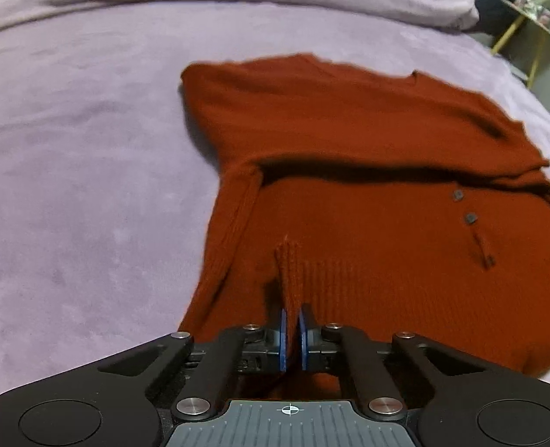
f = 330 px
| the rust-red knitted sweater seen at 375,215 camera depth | 233 mm |
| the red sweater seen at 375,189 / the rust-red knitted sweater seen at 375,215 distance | 27 mm |
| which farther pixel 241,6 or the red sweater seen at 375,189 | pixel 241,6 |
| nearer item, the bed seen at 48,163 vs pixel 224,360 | pixel 224,360 |
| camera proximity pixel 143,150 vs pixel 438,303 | pixel 438,303 |
